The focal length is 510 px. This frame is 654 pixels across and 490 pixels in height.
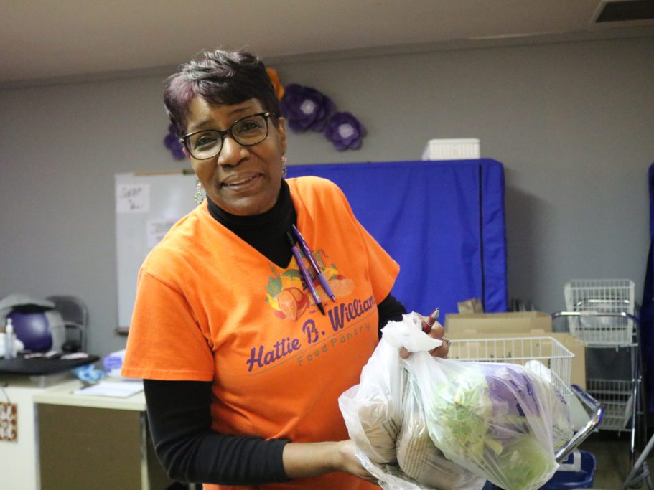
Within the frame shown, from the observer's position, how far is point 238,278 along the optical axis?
2.90 feet

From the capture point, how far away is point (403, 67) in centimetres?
347

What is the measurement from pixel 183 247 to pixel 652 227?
10.5 feet

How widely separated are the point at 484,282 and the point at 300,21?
6.02 ft

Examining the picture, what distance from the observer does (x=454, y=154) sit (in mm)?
2896

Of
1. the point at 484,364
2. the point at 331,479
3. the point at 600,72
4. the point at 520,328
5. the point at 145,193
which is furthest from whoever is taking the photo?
the point at 145,193

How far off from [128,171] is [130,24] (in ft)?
4.15

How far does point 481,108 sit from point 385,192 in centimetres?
104

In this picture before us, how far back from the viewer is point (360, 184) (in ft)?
9.58

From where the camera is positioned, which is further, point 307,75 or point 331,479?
point 307,75

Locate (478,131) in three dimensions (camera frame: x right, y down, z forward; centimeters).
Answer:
(101, -75, 339)

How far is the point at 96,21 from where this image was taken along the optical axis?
2949mm

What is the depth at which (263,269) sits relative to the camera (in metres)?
0.91

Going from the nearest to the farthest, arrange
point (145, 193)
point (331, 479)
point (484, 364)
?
point (484, 364)
point (331, 479)
point (145, 193)

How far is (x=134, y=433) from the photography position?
2.37 m

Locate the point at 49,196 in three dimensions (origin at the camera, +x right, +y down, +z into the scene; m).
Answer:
(-2.24, -0.39, 4.18)

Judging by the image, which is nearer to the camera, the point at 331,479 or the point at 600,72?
the point at 331,479

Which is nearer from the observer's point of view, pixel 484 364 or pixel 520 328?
pixel 484 364

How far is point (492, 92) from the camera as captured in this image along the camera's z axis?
3.36m

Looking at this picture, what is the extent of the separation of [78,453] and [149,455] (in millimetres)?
354

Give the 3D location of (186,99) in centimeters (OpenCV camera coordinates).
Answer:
(-23, -24, 86)

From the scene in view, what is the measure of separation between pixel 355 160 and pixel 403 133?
0.37m

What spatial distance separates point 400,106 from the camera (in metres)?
3.49
